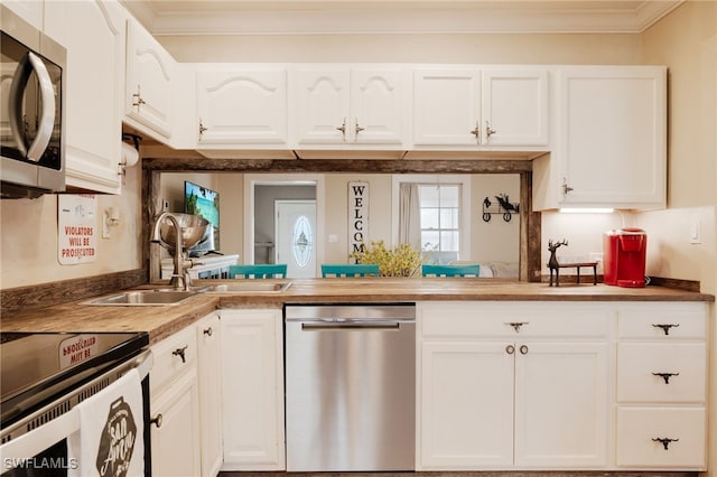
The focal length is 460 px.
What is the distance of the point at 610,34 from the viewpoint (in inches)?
107

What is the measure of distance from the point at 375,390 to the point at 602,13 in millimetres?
2443

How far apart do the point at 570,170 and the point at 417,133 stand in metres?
0.84

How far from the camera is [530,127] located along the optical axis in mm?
2449

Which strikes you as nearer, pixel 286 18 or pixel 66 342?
pixel 66 342

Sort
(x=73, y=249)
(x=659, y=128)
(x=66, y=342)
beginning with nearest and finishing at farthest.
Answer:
(x=66, y=342)
(x=73, y=249)
(x=659, y=128)

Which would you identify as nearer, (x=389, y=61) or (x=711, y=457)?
(x=711, y=457)

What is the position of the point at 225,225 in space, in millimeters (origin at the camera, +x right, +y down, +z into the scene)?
(-1455, -141, 5082)

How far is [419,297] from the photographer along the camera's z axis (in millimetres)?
2174

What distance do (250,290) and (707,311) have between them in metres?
2.32

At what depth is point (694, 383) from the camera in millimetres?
2172

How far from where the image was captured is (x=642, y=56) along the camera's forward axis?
8.91 feet

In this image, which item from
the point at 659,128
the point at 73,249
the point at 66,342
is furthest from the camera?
the point at 659,128

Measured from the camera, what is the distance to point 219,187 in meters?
5.12

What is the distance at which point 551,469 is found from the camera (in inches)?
86.4

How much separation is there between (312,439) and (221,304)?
77 centimetres

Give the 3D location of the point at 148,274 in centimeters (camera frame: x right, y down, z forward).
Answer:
(-122, 21, 269)

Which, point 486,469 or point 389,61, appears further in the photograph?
point 389,61

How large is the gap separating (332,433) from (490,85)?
6.33 feet

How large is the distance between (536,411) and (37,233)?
7.50 feet

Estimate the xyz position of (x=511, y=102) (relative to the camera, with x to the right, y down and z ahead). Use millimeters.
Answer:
(807, -718, 2447)

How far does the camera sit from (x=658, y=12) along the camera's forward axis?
8.23 ft

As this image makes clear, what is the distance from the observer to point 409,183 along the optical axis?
492cm
